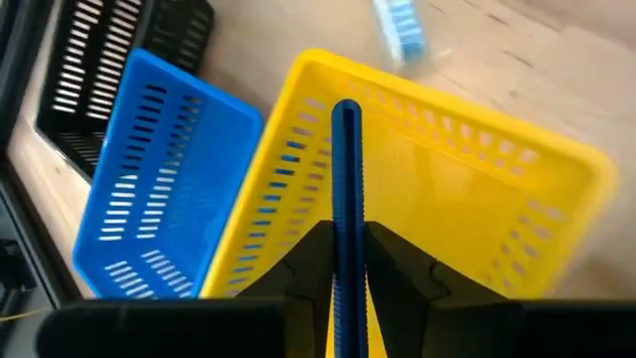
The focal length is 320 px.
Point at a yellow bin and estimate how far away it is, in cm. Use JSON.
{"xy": [487, 188], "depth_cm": 14.4}
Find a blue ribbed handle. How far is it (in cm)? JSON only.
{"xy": [350, 291], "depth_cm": 9.2}
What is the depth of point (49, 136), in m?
0.254
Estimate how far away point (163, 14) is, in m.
0.196
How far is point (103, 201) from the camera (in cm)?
21.0
